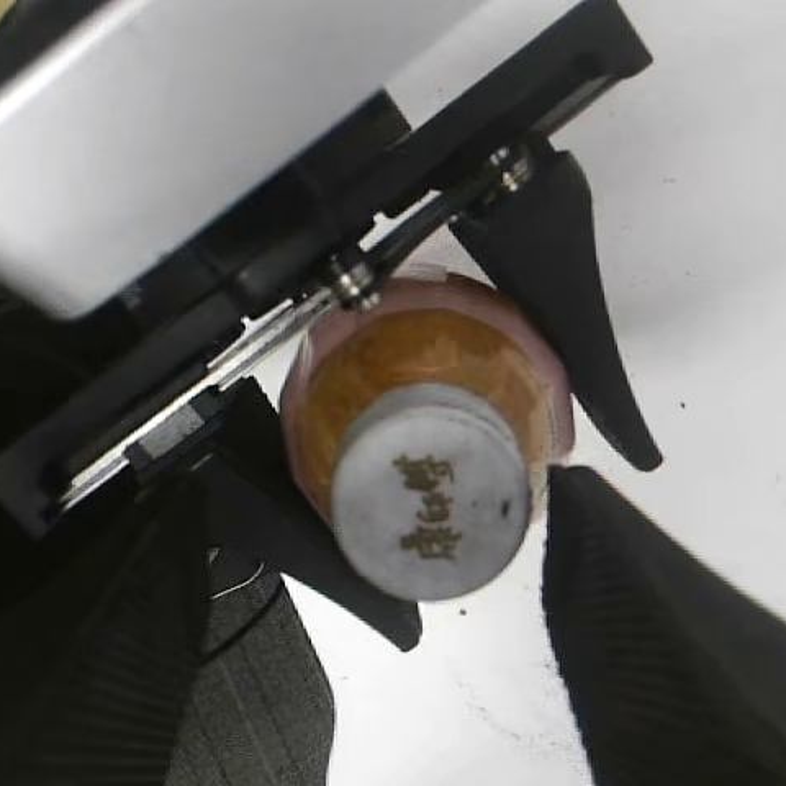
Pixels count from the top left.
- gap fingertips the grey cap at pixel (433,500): 12 millimeters.
